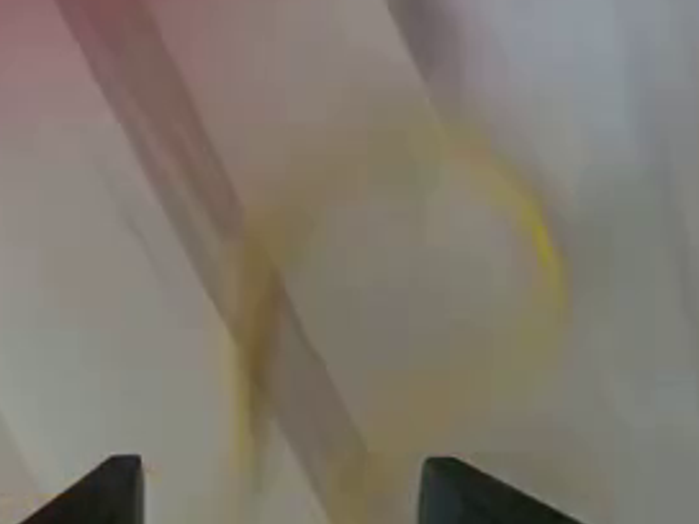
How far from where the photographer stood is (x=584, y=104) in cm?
13.9

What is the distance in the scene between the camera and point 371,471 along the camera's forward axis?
142 mm

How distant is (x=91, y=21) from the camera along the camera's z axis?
14.3 centimetres

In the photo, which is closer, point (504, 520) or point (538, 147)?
point (504, 520)

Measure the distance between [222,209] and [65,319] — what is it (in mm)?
35

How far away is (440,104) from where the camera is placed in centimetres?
14.0

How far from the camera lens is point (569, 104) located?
0.139 metres

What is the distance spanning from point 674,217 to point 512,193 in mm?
24

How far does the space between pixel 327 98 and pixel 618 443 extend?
0.073 meters

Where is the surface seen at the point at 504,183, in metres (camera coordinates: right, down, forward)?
(0.024, -0.012, 0.140)

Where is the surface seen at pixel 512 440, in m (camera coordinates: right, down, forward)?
(0.026, 0.030, 0.140)

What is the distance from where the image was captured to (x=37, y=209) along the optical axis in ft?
0.475

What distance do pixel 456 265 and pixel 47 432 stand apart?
79 millimetres

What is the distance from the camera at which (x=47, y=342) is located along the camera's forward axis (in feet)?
0.477

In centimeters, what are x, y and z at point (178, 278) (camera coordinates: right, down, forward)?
(-3.0, 0.3, 14.4)

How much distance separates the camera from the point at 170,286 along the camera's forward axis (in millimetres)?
144

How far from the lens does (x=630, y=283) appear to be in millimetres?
139

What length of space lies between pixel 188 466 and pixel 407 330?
0.149 ft

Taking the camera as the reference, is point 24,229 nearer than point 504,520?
No
